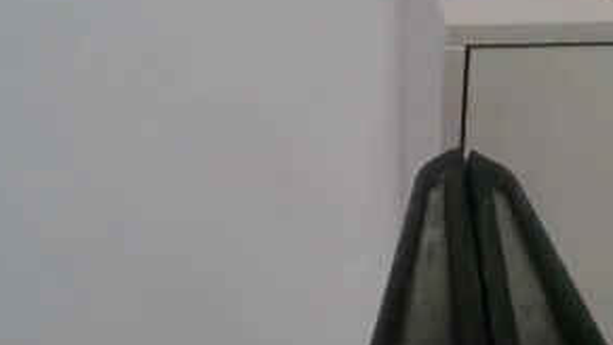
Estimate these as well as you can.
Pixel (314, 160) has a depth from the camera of 72.0 cm.
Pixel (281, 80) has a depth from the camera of 67.7 cm.
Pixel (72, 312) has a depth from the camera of 84.9 cm.
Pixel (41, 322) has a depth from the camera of 86.0 cm.
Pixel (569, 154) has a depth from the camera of 35.2 cm.
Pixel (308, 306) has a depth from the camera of 83.3 cm.
